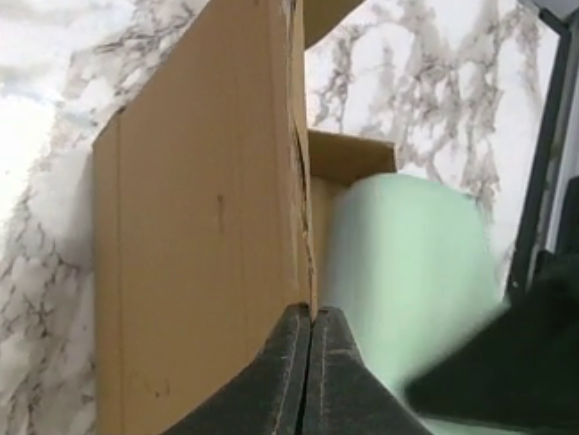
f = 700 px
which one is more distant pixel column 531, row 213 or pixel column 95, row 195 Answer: I'd go with pixel column 531, row 213.
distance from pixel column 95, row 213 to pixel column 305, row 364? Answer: Estimated: 12.9 inches.
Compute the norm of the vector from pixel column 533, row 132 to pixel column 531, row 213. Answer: approx 3.2 inches
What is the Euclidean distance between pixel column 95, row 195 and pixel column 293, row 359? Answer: Around 12.9 inches, point to point.
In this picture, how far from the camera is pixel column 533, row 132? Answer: 25.0 inches.
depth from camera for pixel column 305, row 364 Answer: About 4.2 inches from the camera.
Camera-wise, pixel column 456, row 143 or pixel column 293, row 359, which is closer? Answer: Pixel column 293, row 359 sits closer.
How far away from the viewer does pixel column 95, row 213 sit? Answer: Pixel column 95, row 213 sits about 16.3 inches away.
